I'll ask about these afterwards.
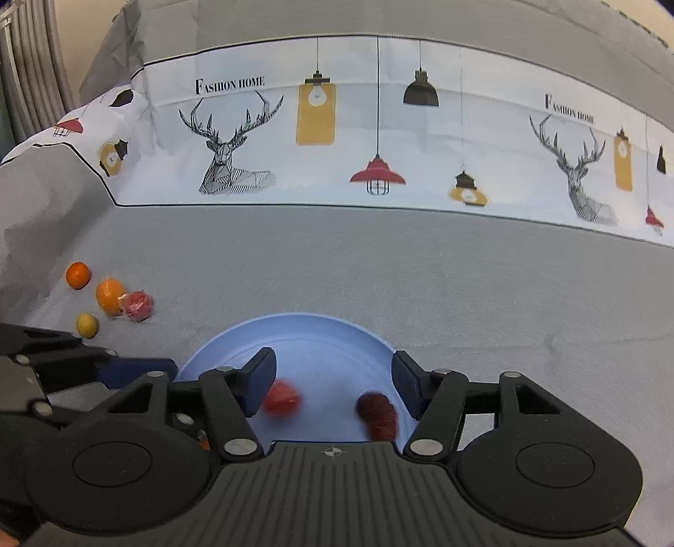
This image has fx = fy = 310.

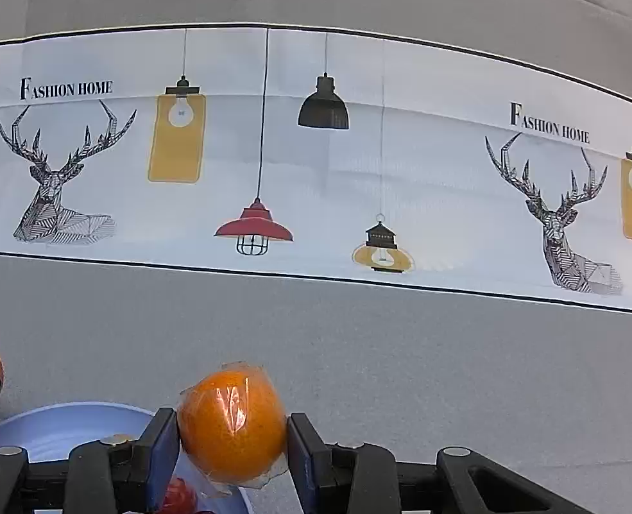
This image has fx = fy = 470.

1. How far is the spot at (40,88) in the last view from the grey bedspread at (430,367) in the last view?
From the spot at (40,88) in the last view to the grey bedspread at (430,367) in the last view it is 22.0 inches.
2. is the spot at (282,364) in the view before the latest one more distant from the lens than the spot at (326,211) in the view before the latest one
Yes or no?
no
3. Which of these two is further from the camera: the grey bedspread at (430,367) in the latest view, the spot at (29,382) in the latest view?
For the grey bedspread at (430,367) in the latest view versus the spot at (29,382) in the latest view, the deeper object is the grey bedspread at (430,367) in the latest view.
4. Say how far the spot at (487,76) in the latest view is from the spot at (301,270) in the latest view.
Measured in 3D, the distance from the spot at (487,76) in the latest view to the spot at (301,270) in the latest view is 13.6 inches.
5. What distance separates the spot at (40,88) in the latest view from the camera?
The spot at (40,88) in the latest view has a depth from the camera of 20.5 inches.
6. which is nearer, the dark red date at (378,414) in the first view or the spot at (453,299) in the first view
Looking at the dark red date at (378,414) in the first view and the spot at (453,299) in the first view, what sits nearer the lens is the dark red date at (378,414) in the first view.
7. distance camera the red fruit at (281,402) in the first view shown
The red fruit at (281,402) in the first view shown appears at a camera distance of 8.7 inches.
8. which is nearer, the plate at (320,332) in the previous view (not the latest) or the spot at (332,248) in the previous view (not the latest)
Of the two, the plate at (320,332) in the previous view (not the latest) and the spot at (332,248) in the previous view (not the latest), the one nearest the camera is the plate at (320,332) in the previous view (not the latest).
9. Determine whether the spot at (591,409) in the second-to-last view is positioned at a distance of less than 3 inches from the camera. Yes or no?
no
